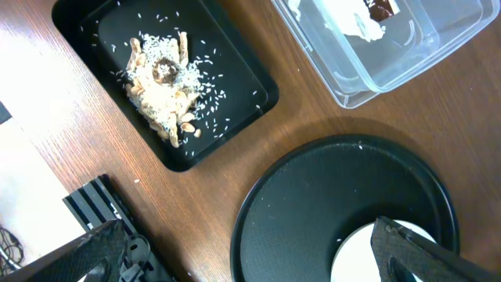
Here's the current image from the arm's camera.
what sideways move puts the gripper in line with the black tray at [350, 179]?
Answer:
Right: 0.157m
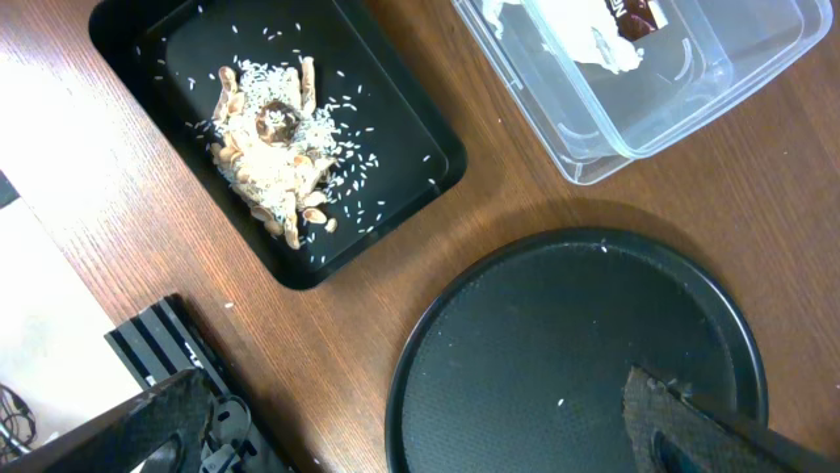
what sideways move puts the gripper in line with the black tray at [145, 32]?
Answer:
Left: 0.236m
